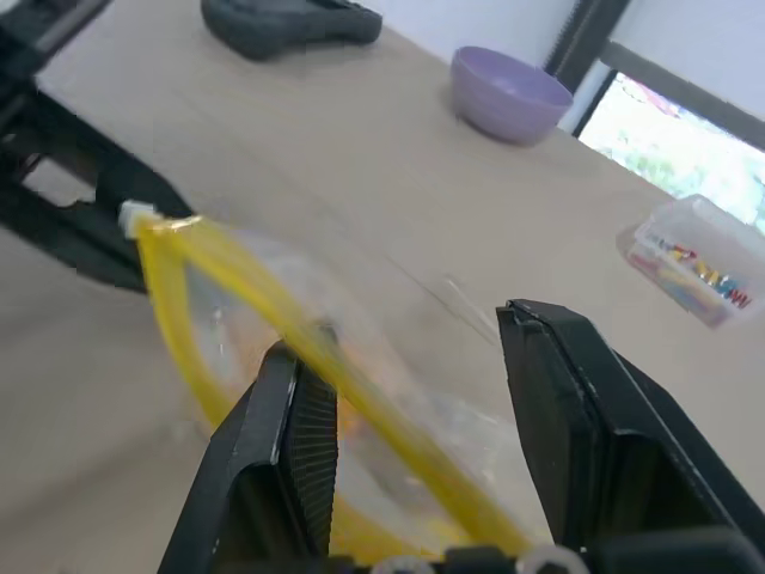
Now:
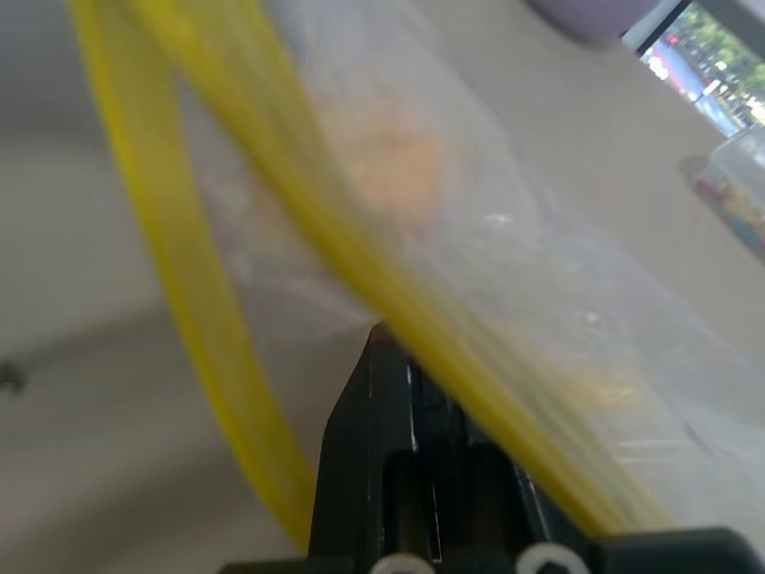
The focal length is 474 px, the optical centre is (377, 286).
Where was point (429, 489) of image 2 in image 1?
on the gripper
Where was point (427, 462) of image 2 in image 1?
on the gripper
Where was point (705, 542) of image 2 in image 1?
on the gripper
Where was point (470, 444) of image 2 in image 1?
on the gripper
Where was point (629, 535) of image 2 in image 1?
on the gripper
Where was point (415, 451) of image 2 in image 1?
on the gripper
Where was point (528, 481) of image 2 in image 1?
on the gripper
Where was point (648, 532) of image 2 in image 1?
on the gripper
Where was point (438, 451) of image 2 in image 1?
on the gripper
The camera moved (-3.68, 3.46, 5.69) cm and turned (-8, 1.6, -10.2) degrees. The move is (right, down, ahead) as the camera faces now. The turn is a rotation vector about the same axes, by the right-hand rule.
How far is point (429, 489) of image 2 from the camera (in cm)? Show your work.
Same point in image 1: it moves with the camera, so can't triangulate
Depth ~ 6.6 cm
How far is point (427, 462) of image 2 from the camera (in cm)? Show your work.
Same point in image 1: it moves with the camera, so can't triangulate
Depth ~ 6.7 cm
